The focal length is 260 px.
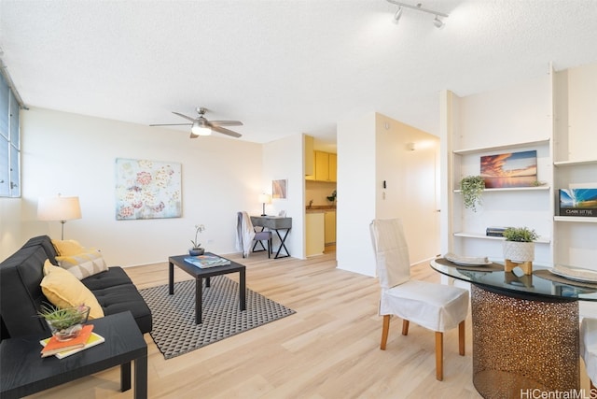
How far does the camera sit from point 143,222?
4758 millimetres

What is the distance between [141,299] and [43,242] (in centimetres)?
106

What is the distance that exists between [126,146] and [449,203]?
5127 millimetres

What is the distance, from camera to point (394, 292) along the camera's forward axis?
2.01m

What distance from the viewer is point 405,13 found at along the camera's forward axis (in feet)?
6.35

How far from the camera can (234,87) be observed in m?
3.20

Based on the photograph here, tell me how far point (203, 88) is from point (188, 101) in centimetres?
54

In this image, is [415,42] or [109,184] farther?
[109,184]

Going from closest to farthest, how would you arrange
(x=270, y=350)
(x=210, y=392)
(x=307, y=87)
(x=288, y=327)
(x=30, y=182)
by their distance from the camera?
(x=210, y=392) < (x=270, y=350) < (x=288, y=327) < (x=307, y=87) < (x=30, y=182)

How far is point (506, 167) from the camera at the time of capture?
3.08m

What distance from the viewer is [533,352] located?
1471 mm

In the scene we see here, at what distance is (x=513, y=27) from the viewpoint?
2.08 metres

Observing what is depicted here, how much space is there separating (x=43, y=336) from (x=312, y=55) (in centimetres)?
273

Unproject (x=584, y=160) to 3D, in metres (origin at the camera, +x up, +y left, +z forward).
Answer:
(0.37, -2.67, 2.48)

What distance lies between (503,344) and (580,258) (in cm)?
199

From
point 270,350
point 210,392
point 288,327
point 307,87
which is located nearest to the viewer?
point 210,392

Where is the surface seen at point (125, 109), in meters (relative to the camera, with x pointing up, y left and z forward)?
(1.35, 2.61, 3.99)

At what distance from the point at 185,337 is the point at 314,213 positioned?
12.3ft

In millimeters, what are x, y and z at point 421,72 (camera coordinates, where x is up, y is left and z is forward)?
(1346, -1302, 2811)

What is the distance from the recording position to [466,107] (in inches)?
135

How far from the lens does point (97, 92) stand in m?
3.38

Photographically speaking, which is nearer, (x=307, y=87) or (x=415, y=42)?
(x=415, y=42)

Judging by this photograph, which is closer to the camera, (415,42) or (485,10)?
(485,10)
